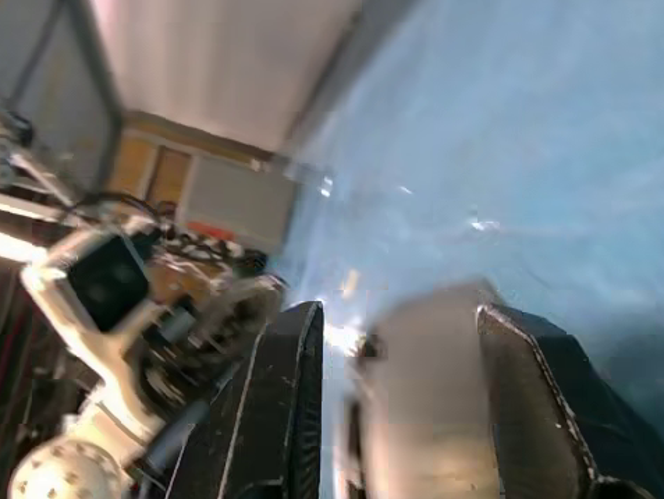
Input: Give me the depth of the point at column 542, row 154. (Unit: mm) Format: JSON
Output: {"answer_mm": 184}
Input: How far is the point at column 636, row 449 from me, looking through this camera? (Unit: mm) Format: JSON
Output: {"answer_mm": 62}
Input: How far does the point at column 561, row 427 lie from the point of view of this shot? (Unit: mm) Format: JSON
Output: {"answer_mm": 65}
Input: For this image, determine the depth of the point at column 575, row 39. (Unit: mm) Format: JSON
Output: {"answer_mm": 184}
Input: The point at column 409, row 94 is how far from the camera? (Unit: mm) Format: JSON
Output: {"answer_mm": 352}
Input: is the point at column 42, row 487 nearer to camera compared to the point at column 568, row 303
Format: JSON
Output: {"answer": false}
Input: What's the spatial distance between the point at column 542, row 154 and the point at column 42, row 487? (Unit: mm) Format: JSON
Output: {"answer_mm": 321}
